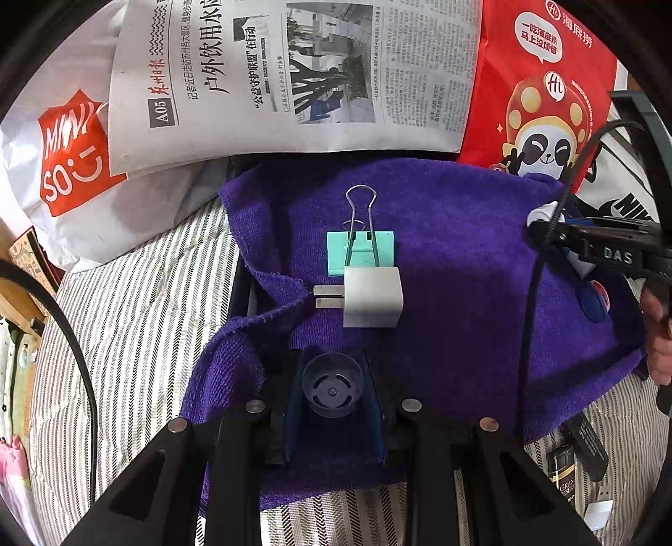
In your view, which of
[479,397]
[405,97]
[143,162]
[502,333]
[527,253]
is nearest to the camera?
[143,162]

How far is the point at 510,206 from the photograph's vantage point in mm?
202

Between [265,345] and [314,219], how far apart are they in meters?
0.103

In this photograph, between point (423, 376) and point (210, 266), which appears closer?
point (423, 376)

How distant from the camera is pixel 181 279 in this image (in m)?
0.166

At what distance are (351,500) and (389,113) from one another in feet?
0.798

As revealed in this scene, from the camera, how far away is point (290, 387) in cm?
8.7

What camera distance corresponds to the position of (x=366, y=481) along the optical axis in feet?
0.302

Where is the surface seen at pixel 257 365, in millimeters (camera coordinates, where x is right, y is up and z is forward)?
(-32, -32, 103)

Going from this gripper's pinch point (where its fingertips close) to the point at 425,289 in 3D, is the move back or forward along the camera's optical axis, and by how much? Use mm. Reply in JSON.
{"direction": "forward", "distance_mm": 21}

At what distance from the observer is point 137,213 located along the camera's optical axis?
0.503 ft

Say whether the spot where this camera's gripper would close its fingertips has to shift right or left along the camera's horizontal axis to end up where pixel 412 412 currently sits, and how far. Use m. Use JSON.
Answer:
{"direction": "right", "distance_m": 0.025}

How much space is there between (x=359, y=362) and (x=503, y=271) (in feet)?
0.441

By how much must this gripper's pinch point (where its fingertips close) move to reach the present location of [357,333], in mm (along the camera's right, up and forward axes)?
(14, 12, 5)

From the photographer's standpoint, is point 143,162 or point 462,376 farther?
point 462,376

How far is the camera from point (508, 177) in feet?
0.632

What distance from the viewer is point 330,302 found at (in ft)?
0.461

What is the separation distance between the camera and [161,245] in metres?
0.187

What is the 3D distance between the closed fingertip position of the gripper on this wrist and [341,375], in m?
0.021

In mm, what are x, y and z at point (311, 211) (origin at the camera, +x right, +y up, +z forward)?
(-15, 58, 182)

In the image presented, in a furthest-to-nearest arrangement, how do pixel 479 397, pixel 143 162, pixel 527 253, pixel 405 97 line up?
pixel 527 253, pixel 405 97, pixel 479 397, pixel 143 162

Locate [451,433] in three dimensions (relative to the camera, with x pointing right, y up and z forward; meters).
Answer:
(0.036, -0.043, 0.063)

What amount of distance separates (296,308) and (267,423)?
0.197ft

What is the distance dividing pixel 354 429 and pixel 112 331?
18.1 cm

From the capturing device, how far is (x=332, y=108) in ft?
0.475

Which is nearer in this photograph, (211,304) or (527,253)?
(211,304)

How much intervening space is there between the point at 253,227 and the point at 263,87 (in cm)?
9.3
